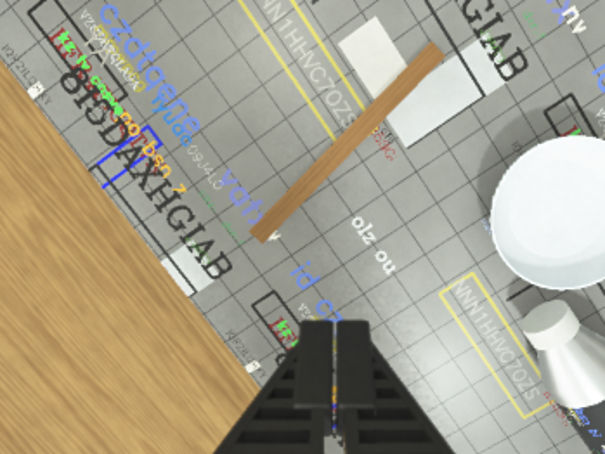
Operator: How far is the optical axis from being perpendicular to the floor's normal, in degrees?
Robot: 77 deg.
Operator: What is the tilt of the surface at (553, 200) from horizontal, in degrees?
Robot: 0 deg.
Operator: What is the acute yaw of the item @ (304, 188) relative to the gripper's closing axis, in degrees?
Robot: 46 deg.
